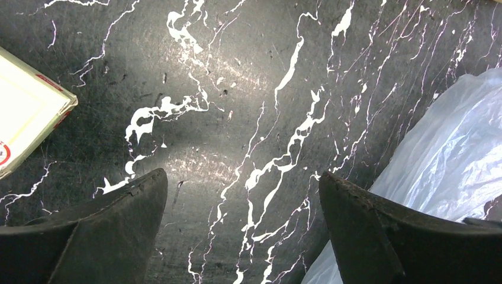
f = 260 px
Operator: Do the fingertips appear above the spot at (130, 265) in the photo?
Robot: Yes.
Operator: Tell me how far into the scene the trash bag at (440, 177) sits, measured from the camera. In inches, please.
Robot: Approximately 9.4 inches.
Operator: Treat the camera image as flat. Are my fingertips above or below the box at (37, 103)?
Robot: Below.
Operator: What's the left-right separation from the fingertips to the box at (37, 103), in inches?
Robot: Left 4.0 inches.
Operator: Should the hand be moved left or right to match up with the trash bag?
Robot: Right.
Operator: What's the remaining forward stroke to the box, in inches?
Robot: Approximately 0.6 inches.
